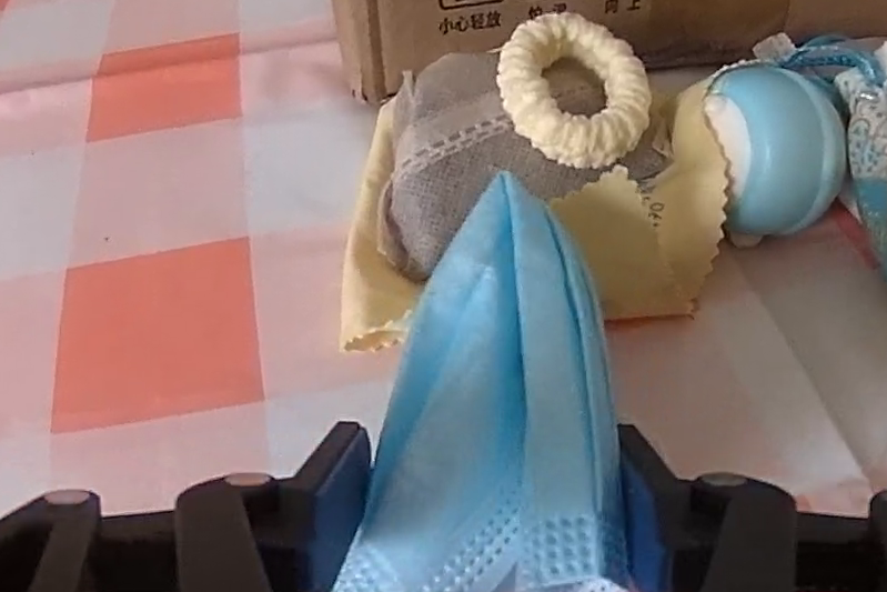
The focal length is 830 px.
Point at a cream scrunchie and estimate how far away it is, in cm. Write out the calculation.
Location: (598, 139)
Edges: (506, 41), (640, 139)
Span in pixels = sqrt((640 - 506)**2 + (139 - 41)**2) = 166 px
Real span ~ 4.4 cm
Distance = focal length * real span / span in pixels = 830 * 4.4 / 166 = 22.0 cm
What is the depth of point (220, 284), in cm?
21.5
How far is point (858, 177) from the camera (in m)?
0.20
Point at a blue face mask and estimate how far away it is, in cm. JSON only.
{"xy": [494, 495], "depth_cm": 12.2}
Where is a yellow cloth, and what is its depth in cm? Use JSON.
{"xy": [648, 244], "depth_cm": 19.7}
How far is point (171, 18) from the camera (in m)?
0.31
